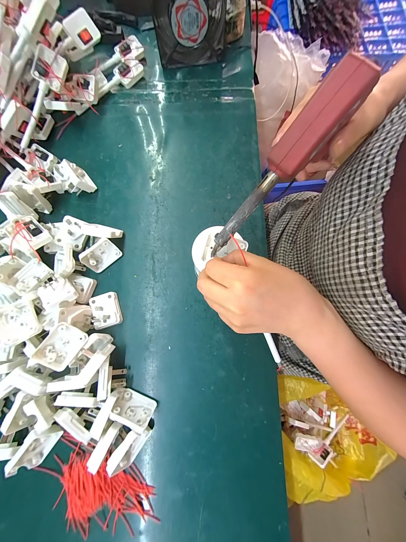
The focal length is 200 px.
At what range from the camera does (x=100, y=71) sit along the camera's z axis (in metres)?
0.362

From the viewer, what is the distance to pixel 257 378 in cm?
27.0

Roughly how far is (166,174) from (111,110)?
0.169 meters

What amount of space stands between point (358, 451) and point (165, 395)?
624 mm

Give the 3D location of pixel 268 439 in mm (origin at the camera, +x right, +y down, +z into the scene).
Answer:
(86, 218, 252)

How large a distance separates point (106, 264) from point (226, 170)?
9.93 inches

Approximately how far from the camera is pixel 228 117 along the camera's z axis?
1.175ft

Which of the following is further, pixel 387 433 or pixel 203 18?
pixel 203 18

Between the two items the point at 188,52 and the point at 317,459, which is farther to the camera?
the point at 317,459

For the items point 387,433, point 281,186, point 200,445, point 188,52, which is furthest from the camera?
point 281,186

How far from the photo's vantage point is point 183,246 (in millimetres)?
310

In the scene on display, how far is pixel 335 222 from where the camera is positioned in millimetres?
193

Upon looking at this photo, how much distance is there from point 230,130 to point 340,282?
325 millimetres

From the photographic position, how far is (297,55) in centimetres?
60.8

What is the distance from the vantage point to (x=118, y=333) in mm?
284

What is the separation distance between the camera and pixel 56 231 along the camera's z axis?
300mm

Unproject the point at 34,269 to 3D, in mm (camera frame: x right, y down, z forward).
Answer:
(-240, -2, 281)

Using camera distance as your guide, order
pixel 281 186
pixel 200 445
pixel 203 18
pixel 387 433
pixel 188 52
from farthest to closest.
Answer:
pixel 281 186 → pixel 188 52 → pixel 203 18 → pixel 200 445 → pixel 387 433

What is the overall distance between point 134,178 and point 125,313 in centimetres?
22.6

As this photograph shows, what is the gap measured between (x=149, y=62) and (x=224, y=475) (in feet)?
2.248

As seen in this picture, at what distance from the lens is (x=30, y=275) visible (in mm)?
280

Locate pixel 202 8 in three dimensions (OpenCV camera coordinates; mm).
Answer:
(-1, -415, 312)

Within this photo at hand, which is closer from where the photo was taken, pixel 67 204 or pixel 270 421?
pixel 270 421
